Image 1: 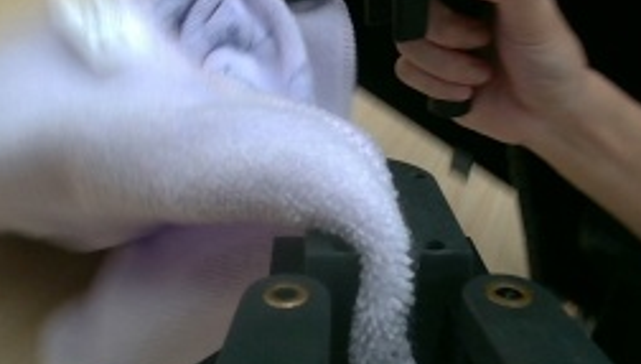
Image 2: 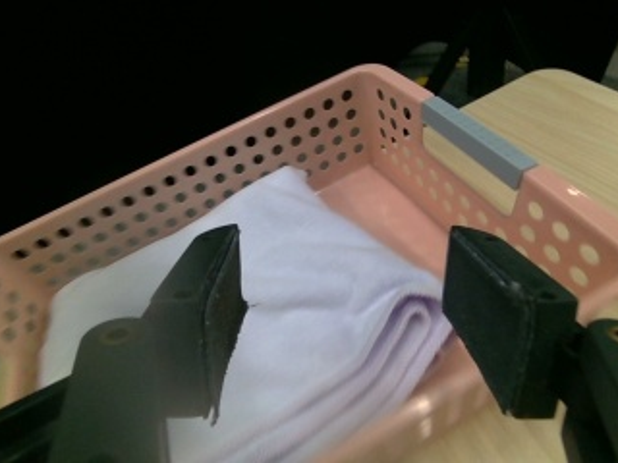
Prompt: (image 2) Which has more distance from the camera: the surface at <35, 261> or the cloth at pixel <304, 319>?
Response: the surface at <35, 261>

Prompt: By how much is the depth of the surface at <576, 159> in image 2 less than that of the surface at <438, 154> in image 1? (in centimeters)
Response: 22.8cm

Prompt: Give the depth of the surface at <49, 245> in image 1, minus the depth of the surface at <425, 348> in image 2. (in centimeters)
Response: 5.8cm

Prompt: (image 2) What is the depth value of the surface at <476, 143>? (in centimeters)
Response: 22.2cm

